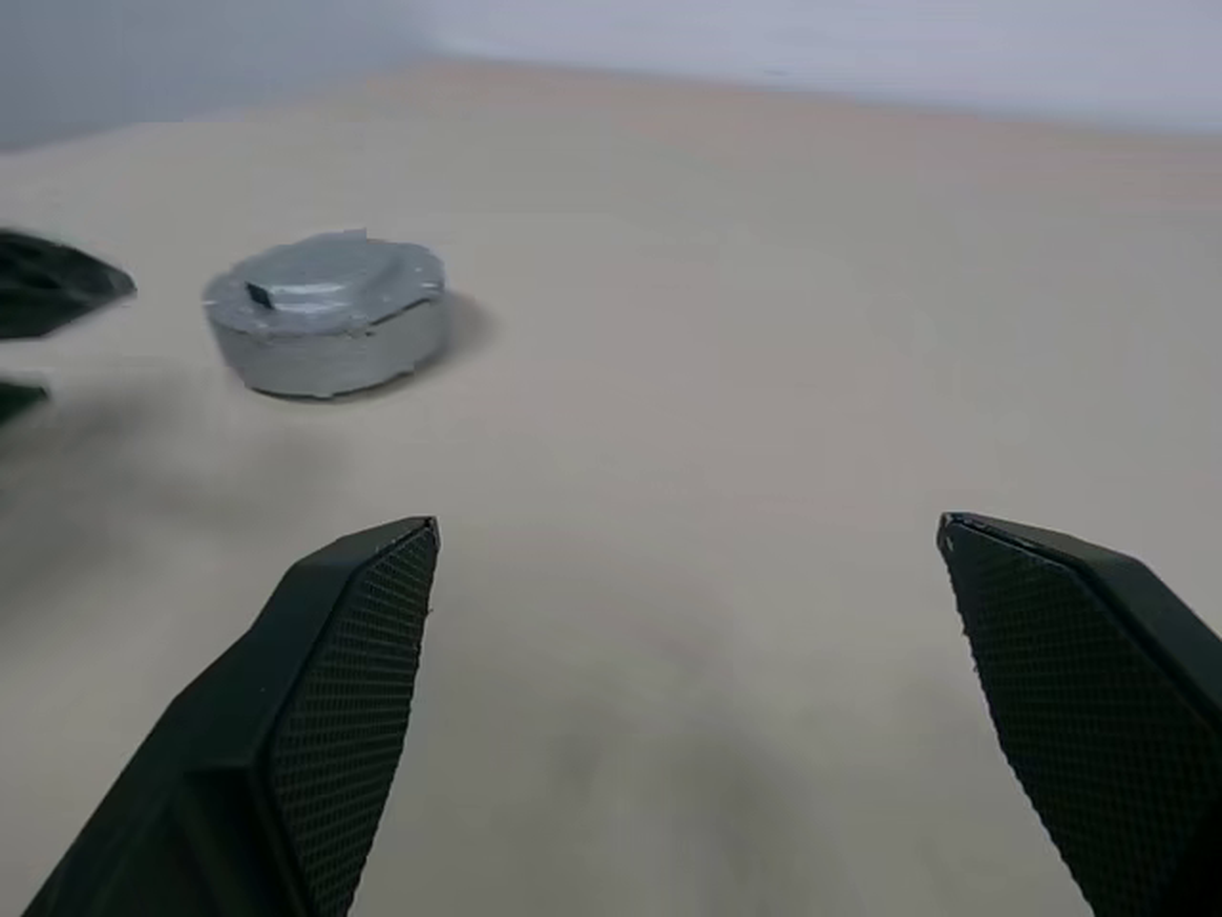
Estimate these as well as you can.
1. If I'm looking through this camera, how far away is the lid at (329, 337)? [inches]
10.0 in
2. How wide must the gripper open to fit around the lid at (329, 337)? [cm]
8.3 cm
